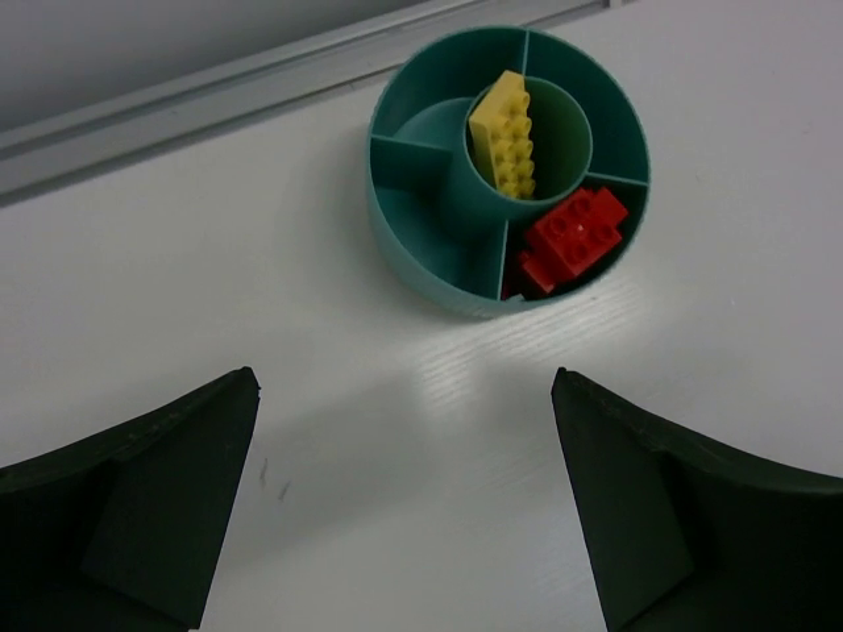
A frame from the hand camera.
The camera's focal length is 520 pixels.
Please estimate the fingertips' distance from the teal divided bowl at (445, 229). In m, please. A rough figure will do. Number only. 0.19
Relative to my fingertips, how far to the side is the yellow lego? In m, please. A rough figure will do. 0.04 right
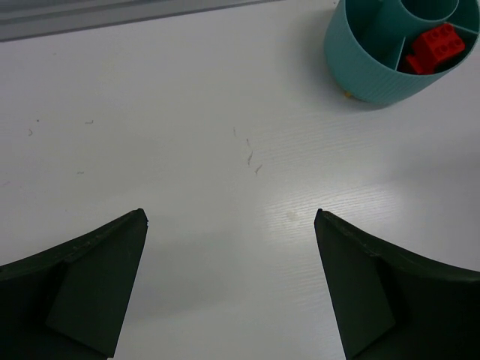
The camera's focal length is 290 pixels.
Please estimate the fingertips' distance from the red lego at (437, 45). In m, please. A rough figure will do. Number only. 0.28
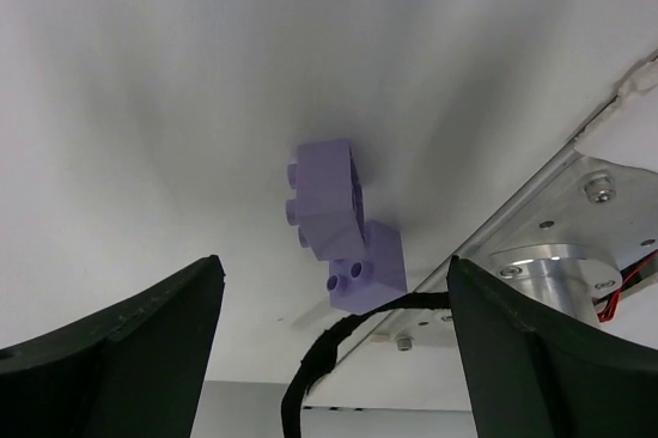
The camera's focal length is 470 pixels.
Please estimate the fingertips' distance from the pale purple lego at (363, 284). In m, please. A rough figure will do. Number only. 0.06
